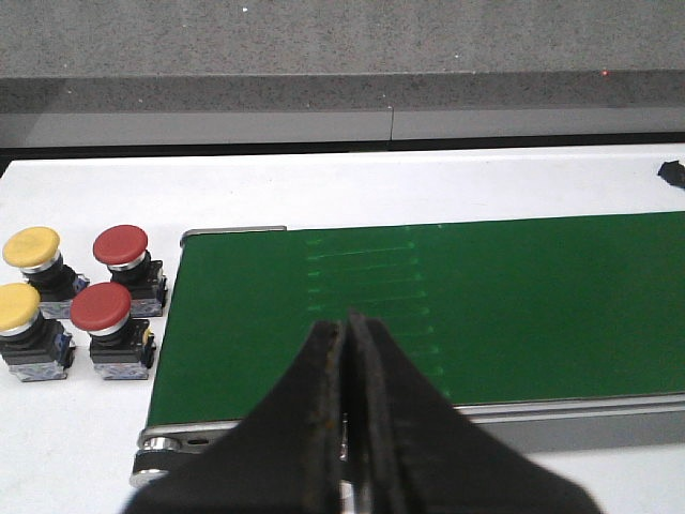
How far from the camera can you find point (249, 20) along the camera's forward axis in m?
0.591

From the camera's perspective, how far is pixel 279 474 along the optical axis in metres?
0.060

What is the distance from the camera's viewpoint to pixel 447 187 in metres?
0.537

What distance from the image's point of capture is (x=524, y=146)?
1.924 feet

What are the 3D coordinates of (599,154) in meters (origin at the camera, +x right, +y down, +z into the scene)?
(0.279, -0.085, 0.575)

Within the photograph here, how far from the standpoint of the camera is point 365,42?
0.557 m

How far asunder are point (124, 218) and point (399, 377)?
1.539 feet

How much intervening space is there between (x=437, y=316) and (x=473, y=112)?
28.8cm

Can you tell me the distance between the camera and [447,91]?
0.530 meters

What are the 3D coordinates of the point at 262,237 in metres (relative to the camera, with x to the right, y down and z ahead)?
(-0.060, 0.003, 0.392)

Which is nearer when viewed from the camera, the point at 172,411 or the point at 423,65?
the point at 172,411

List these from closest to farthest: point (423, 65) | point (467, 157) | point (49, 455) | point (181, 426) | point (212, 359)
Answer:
1. point (181, 426)
2. point (212, 359)
3. point (49, 455)
4. point (423, 65)
5. point (467, 157)

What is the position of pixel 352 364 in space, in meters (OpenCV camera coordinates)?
(0.002, 0.028, 0.112)

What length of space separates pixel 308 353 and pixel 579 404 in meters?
0.265

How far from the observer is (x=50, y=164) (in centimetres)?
56.1

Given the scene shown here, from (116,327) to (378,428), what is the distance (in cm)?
30.4

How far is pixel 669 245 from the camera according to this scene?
387mm

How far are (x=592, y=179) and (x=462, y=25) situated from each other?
8.62 inches

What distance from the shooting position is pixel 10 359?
1.180 ft

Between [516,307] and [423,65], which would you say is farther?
[423,65]

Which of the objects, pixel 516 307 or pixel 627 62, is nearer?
pixel 516 307

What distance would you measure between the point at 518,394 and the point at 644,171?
0.363 metres

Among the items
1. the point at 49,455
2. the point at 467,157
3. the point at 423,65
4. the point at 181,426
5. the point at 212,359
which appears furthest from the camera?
the point at 467,157
